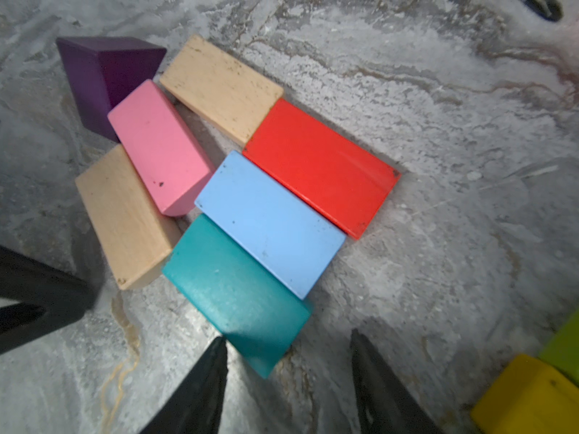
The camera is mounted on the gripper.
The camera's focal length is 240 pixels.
Q1. How would you describe where the purple wedge located at [105, 75] is, relative to the fingers, on all three gripper axes?
A1. Left 9.2cm, up 9.1cm, forward 7.0cm.

Q2. how far left-right is the pink brick located at [159, 150] relative to the hand
A2. Left 6.1cm.

Q3. How far does the TCP still need to travel forward to reach the level of the pink brick located at [159, 150]?
A3. 4.8cm.

Q4. Up or down in my own frame, to aim at the pink brick located at [159, 150]?
A4. Up.

